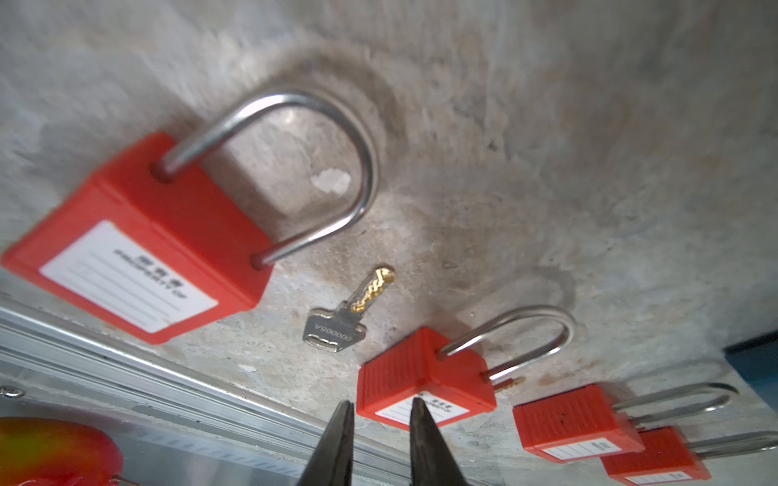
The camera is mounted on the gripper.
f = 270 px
How far must you still advance to be level with the key at pixel (333, 331), in centimeters?
2.6 cm
Tell me if the key at pixel (333, 331) is further right than the fingers.
No
